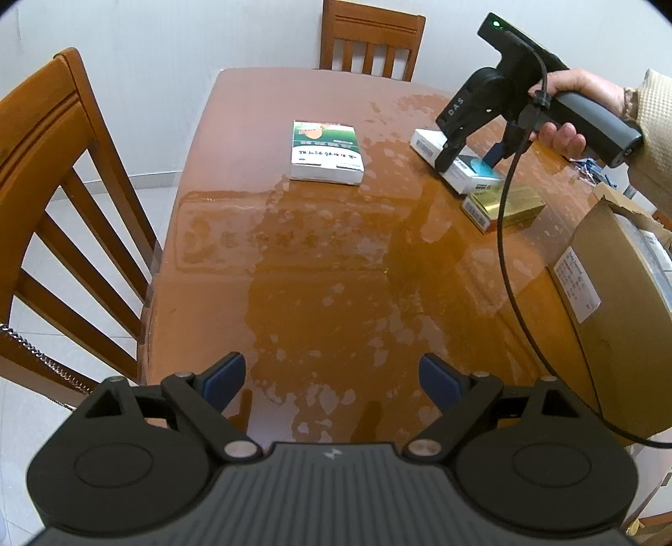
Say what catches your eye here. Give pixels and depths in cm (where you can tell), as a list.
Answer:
- green-and-white box (325, 153): 27.5 cm
- white box (426, 142): 31.6 cm
- gold box (510, 206)
- tabletop (318, 269): 22.4 cm
- cardboard box (621, 318)

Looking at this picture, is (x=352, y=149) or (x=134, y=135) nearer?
(x=352, y=149)

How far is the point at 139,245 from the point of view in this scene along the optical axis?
482 millimetres

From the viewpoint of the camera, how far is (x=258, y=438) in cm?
15.3

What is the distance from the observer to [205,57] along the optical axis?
2.547 feet

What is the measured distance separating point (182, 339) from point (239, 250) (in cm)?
7.8

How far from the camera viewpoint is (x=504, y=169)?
0.378 meters

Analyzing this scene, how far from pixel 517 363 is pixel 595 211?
0.501ft

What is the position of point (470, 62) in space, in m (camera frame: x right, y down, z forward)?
(0.514, -0.839, 0.890)

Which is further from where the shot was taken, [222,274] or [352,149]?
[352,149]

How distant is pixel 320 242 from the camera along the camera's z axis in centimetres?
23.8

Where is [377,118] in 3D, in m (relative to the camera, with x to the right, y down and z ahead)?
(0.058, -0.225, 0.383)

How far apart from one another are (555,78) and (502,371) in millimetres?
256

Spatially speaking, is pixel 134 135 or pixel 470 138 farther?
pixel 134 135

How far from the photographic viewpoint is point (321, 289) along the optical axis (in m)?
0.215

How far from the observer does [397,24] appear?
74.4cm

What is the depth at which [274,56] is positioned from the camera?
2.705ft

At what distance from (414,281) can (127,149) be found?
1.314m
